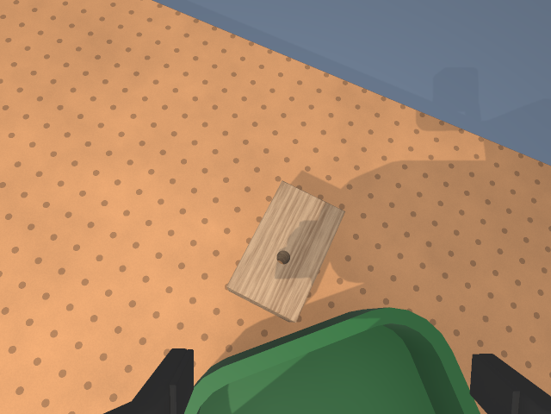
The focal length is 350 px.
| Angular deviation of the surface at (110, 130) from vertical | 90° |
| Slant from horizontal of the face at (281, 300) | 0° |
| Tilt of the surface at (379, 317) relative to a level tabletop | 0° |
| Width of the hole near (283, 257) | 0.8 cm |
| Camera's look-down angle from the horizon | 72° |
